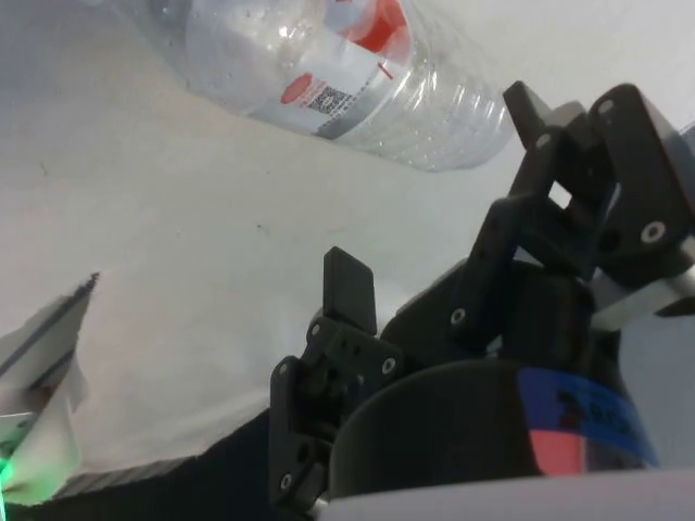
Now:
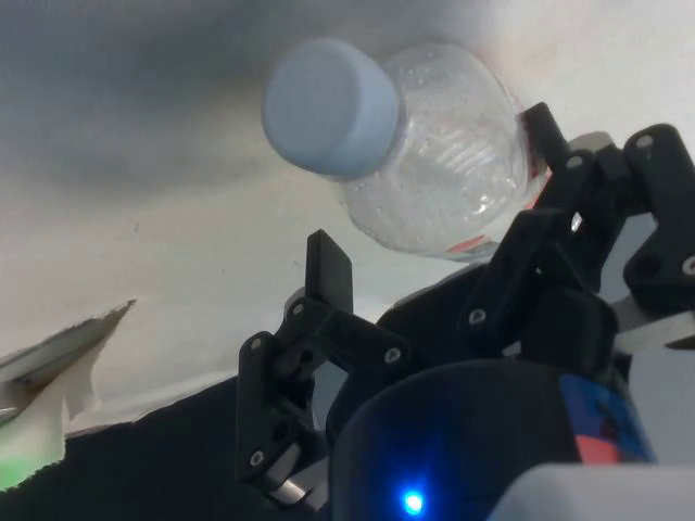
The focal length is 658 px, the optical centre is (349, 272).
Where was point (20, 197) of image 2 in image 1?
out of view
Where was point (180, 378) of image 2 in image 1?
[220, 395]
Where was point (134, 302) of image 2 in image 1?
[98, 275]
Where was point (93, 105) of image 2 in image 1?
out of view
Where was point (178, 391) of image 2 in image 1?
[228, 415]
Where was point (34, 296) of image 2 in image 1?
out of view
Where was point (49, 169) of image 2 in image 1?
out of view
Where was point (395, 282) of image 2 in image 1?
[405, 262]
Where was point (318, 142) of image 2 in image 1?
out of view
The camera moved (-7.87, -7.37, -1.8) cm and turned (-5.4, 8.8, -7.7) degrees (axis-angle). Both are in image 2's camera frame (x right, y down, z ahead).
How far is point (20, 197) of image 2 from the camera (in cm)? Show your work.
Match in image 1: out of view, so can't triangulate
Depth ≈ 22.1 cm
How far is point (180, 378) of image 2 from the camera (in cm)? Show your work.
Match in image 1: (220, 395)
Lens distortion: small
With the camera's turn undone = (220, 395) rotated by (5.4, -8.8, 7.7) degrees = (101, 310)
Shift in x = 101 − 180 = -79 px
Pixels from centre = 101 − 349 = -248 px
Depth = (focal length × move right − pixels from centre × move ahead) / shift = (658 × (-7.87) − (-248) × (-1.8)) / (-79) = (-5178.46 − 446.4) / (-79) = -5624.86 / (-79) = 71.2 cm
